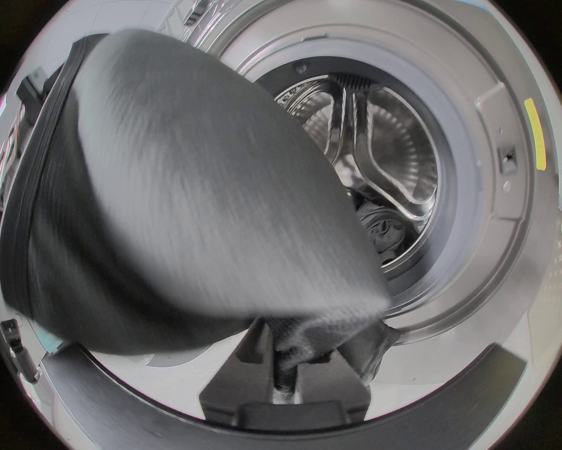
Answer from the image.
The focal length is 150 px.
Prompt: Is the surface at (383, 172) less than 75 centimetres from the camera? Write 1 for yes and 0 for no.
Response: 1

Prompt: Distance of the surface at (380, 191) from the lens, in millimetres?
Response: Roughly 333 millimetres

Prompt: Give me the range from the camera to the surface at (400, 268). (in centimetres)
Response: Roughly 17.1 centimetres

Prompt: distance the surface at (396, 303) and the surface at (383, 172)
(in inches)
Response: Roughly 12.0 inches

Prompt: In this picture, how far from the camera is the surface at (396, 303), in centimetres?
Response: Roughly 13.6 centimetres

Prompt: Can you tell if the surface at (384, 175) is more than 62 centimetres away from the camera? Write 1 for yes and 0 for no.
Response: 0

